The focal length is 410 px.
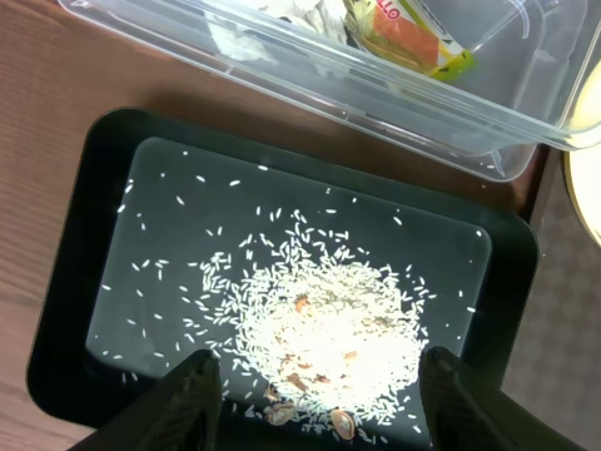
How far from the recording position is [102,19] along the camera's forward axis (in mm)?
272

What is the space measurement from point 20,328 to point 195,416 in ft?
0.856

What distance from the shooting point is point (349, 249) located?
0.269 m

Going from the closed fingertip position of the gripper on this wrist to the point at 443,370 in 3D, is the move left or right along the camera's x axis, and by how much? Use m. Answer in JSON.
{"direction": "right", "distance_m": 0.026}

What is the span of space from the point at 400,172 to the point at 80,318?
9.12 inches

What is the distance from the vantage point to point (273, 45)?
0.773 feet

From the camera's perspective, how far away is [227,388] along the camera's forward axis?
0.275 meters

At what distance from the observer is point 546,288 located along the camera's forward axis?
26.6cm

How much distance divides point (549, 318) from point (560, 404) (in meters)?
0.059

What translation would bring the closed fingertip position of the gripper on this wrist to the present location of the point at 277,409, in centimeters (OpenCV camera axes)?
(-1.8, 9.0, 17.9)

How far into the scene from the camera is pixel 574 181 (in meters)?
0.255

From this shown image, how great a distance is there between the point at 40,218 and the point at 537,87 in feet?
1.117

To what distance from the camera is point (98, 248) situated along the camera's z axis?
0.887ft

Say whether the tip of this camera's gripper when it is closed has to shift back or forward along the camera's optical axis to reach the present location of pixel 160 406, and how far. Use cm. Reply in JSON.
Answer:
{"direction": "back", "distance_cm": 2.5}

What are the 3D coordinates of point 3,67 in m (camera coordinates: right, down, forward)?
(-0.199, -0.106, 0.277)

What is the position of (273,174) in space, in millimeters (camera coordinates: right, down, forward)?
(-17, -33, 270)

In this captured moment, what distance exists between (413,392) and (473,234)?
0.374 ft

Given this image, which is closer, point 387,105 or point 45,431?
point 387,105

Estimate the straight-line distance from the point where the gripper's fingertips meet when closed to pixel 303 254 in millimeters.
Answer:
176

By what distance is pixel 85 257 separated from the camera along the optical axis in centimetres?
26.4

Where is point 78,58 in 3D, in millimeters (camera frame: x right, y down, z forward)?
(-148, -112, 275)

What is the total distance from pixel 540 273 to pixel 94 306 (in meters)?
0.300

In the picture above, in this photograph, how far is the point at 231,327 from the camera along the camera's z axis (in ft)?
0.897
